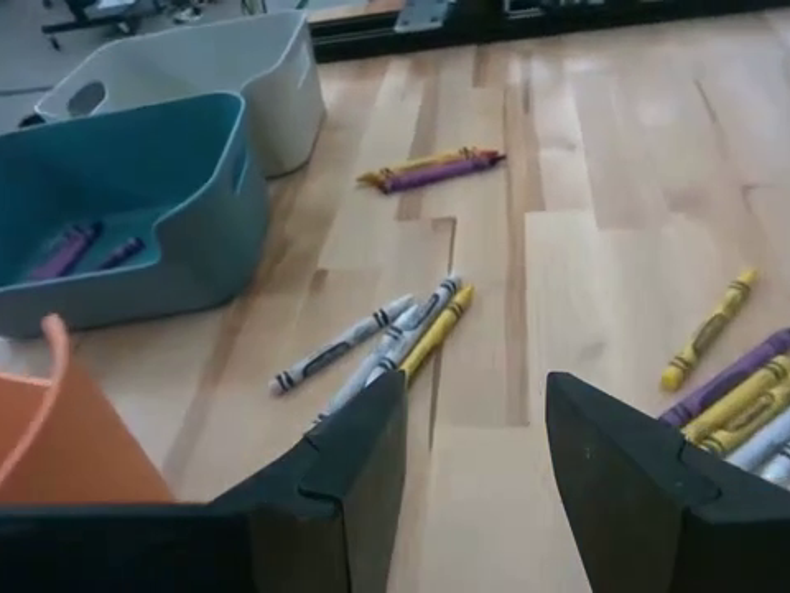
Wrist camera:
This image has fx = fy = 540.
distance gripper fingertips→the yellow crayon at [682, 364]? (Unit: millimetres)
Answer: about 169 mm
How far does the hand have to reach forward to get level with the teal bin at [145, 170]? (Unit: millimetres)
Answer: about 302 mm
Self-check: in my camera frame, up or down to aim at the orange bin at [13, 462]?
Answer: down
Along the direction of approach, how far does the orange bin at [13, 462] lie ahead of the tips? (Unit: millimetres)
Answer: about 6 mm
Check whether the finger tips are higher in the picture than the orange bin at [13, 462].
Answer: yes
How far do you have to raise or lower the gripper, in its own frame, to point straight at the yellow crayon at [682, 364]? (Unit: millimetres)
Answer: 54 mm down
